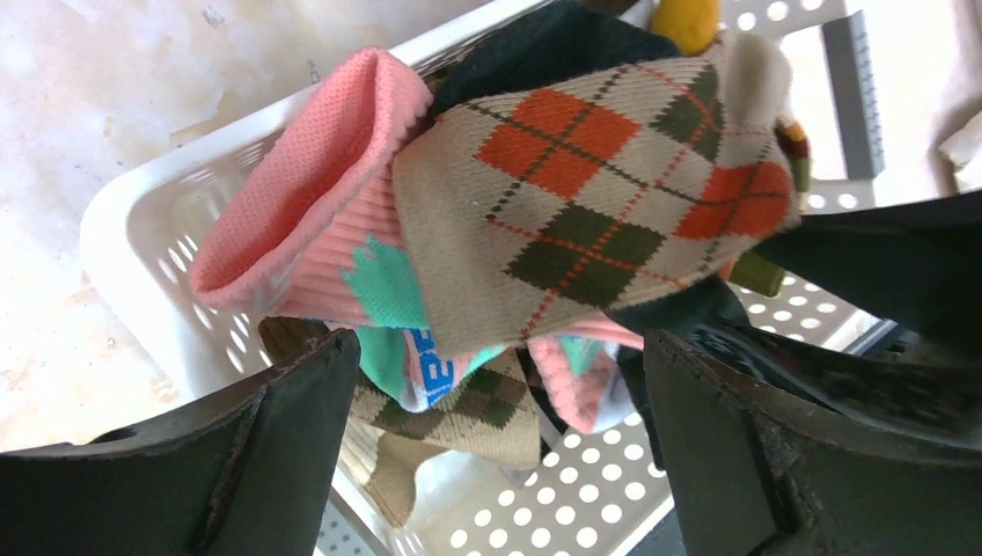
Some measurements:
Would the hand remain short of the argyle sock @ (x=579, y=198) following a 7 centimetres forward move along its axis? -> no
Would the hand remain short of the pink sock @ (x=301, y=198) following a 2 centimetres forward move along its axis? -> yes
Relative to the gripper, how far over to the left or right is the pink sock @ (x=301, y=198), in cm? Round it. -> left 6
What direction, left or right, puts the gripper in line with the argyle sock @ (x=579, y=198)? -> right
